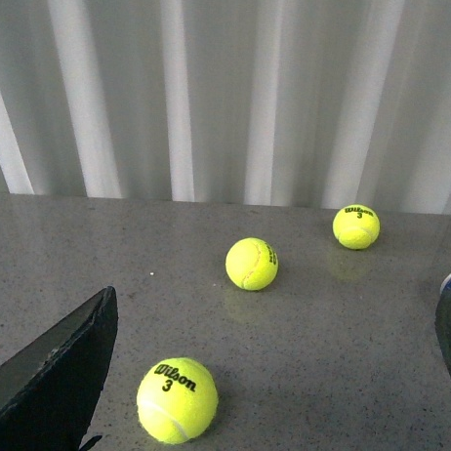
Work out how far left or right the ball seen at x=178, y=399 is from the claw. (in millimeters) left: 56
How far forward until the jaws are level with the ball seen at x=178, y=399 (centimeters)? 11.8
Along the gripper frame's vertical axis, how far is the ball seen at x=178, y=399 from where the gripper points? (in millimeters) down: 205
